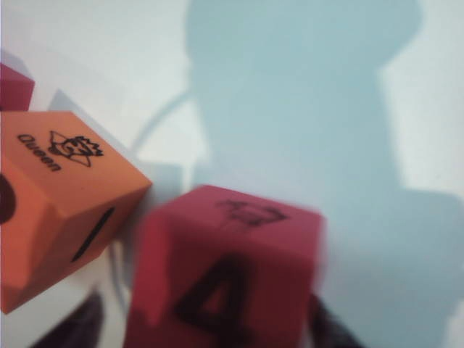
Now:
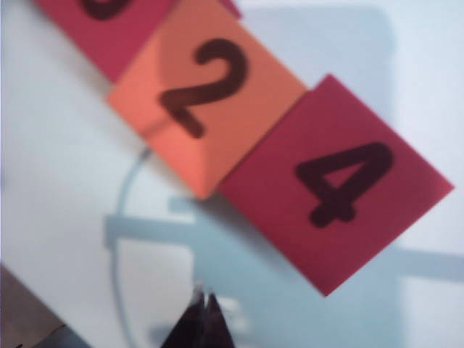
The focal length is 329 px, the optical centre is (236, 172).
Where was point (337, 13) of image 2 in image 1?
[93, 39]
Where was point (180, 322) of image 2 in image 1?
on the gripper
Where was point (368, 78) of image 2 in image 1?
[141, 90]
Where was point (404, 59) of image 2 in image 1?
[162, 61]
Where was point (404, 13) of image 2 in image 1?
[145, 18]
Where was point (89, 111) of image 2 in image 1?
out of view
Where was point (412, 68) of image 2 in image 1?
[172, 68]
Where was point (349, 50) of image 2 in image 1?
[116, 70]
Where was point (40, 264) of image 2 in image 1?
out of view
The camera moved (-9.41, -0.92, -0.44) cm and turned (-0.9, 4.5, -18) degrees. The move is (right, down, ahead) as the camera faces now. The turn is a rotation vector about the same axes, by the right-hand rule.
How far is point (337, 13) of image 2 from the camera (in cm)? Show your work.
In image 1: (93, 39)
Lens distortion: small
With the camera's turn undone = (93, 39) rotated by (0.9, -4.5, 18) degrees = (112, -15)
Disparity in x = 112 − 337 = -225 px
Pixels from centre = 112 − 236 = -124 px
Depth = (focal length × move right − pixels from centre × move ahead) / disparity = (329 × (-9.41) − (-124) × (-0.44)) / (-225) = (-3095.89 − 54.56) / (-225) = -3150.45 / (-225) = 14.0 cm
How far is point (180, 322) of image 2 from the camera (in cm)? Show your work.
In image 1: it moves with the camera, so can't triangulate
Estimated depth ≈ 8.1 cm
